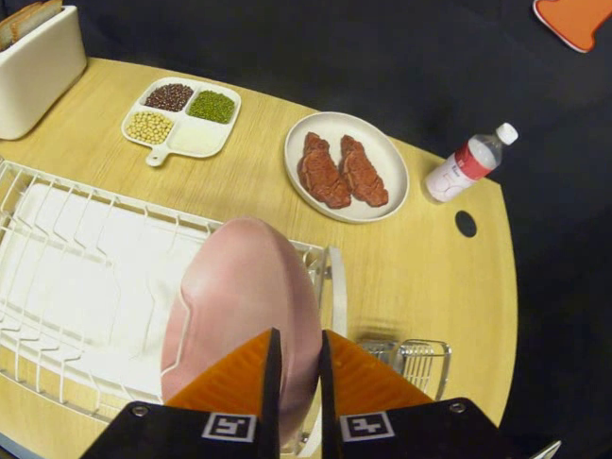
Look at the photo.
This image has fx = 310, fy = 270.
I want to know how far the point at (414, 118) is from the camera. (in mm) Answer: about 517 mm
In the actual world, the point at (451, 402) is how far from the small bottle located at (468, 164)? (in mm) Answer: about 404 mm
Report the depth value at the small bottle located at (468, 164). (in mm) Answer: about 388 mm
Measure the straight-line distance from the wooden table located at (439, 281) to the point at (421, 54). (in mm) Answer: about 399 mm
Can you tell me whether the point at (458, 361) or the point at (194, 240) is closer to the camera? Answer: the point at (194, 240)
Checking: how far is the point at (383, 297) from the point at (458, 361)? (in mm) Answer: about 172 mm
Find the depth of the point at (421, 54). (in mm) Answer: about 384 mm
